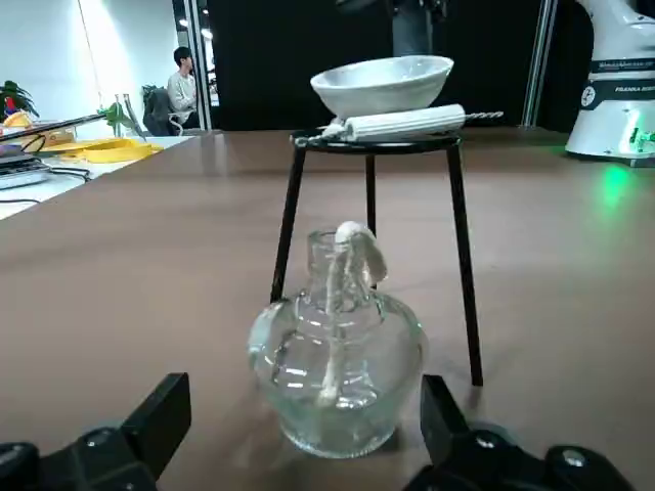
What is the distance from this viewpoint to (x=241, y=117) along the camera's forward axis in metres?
1.389

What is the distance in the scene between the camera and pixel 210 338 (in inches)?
10.04

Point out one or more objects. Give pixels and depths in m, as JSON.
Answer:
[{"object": "crucible", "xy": [381, 91], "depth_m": 0.166}, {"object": "clay triangle", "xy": [404, 123], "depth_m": 0.171}]

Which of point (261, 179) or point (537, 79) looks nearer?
point (261, 179)

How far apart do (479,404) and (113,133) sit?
4.156 feet

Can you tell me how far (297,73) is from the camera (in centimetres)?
133.6

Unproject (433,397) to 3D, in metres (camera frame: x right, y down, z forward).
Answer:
(0.032, 0.044, 0.120)

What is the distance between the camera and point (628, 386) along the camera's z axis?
0.207m

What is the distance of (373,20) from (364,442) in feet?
4.593

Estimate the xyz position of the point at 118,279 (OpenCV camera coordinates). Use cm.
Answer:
(-17.9, 2.4, 33.4)

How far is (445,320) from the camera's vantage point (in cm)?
26.9

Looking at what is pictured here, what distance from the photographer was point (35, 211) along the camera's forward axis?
530mm

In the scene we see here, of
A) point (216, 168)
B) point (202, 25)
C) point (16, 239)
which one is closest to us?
point (16, 239)

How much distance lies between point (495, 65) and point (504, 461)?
4.982 feet

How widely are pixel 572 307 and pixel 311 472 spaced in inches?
8.76

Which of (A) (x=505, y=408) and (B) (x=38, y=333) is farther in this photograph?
(B) (x=38, y=333)

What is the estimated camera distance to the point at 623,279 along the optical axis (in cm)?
31.9

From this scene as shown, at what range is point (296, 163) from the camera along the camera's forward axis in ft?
0.607
